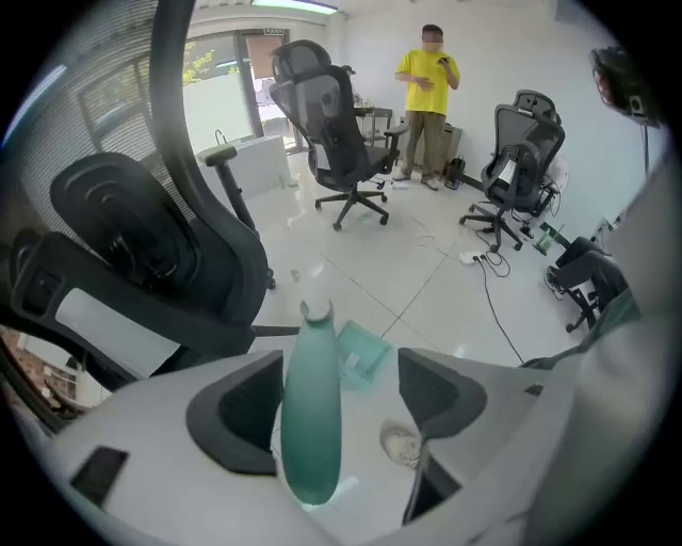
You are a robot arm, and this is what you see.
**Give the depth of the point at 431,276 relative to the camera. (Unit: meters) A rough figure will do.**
Depth: 1.27 m.

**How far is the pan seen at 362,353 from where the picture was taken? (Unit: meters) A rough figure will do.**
Maybe 0.92 m.

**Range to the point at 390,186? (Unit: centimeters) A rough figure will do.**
234 cm, roughly.

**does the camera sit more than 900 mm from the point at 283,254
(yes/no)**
yes

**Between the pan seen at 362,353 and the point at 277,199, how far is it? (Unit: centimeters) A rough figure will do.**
About 226 cm.

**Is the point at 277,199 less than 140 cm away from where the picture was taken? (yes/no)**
no

